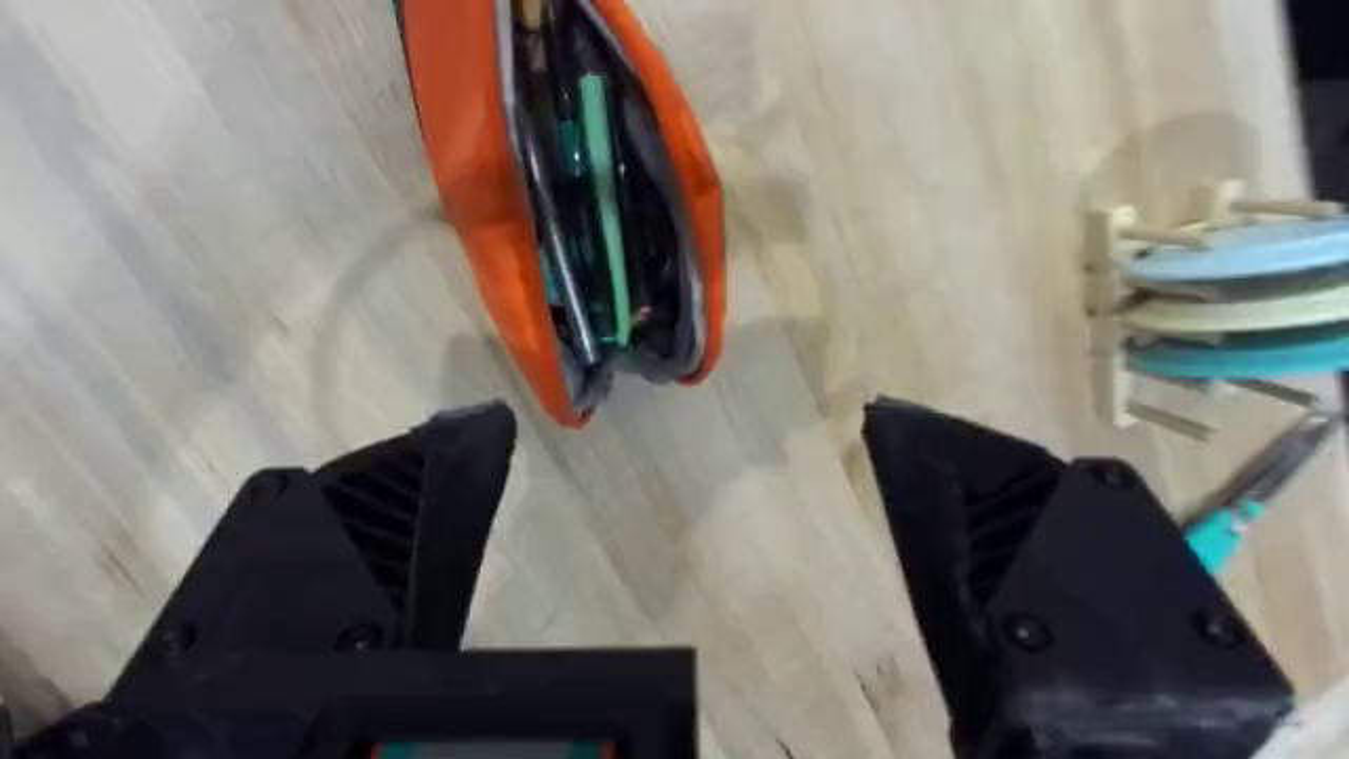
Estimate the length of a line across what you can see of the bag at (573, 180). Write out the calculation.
Actual size ≈ 10.4 cm
Endpoints: (453, 226), (700, 133)
Size in pixels = √((700 - 453)² + (226 - 133)²) = 264 px
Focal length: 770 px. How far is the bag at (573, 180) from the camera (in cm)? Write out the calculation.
Distance from the camera = focal length · actual size / size in pixels = 770 · 10.4 / 264 = 30.3 cm
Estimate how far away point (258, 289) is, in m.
0.343
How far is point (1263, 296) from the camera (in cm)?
34.0
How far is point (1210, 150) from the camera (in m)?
0.425
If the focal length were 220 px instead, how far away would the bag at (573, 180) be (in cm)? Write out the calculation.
Distance from the camera = focal length · actual size / size in pixels = 220 · 10.4 / 264 = 8.7 cm
